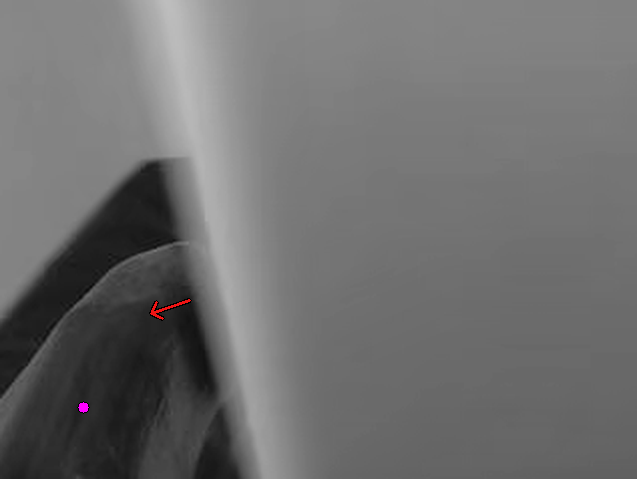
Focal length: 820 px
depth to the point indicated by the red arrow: 7.2 cm
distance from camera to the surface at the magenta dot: 6.4 cm
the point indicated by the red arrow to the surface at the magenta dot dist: 1.1 cm
